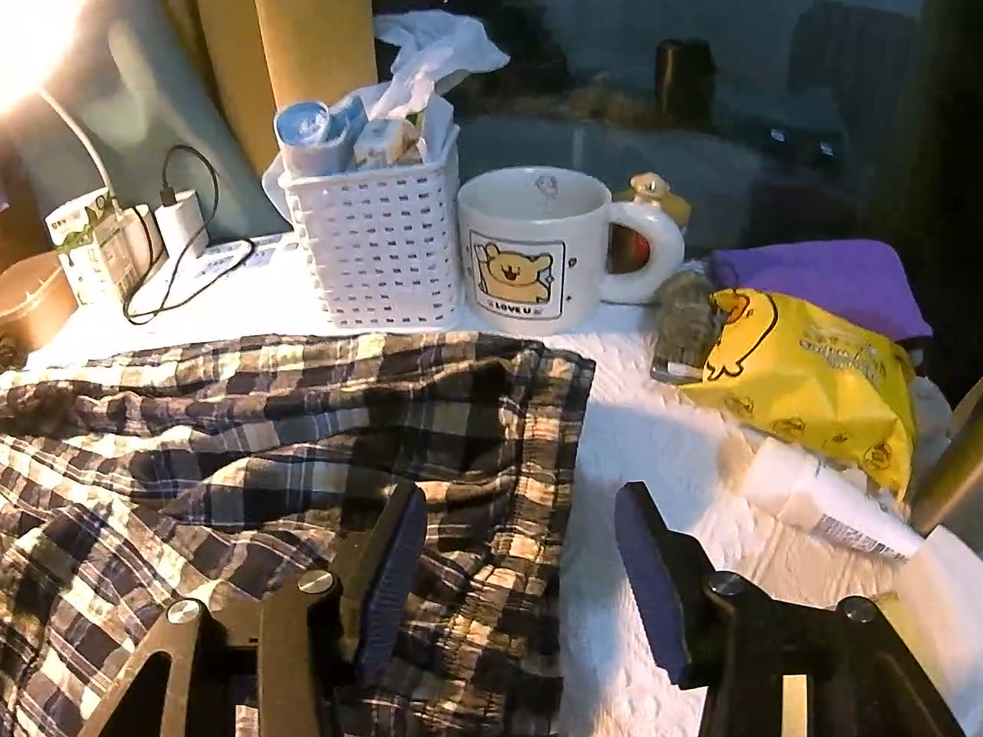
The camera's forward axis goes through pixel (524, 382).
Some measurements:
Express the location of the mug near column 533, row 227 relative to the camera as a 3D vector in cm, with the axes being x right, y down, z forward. 0.7, -7.9, 25.1
